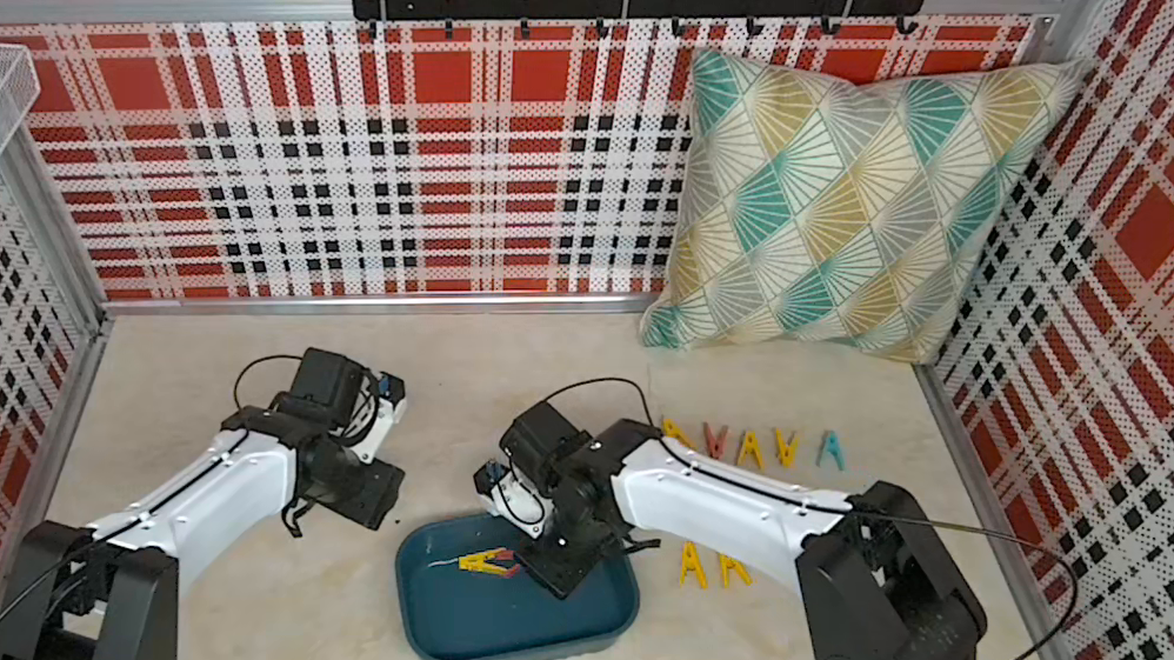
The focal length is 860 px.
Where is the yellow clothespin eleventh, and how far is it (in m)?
(693, 568), 0.967 m
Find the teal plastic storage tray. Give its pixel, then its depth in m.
(461, 612), 0.947 m
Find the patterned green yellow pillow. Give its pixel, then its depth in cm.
(811, 208), 95.7 cm
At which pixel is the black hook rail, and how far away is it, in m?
(733, 6), 0.923 m
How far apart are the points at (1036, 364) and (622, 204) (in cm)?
53.8
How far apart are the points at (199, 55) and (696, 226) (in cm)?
61.4
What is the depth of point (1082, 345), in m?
0.94
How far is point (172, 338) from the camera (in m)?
1.23
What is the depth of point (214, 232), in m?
1.21
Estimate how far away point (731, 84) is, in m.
0.92
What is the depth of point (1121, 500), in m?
0.89
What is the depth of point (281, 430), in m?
0.68
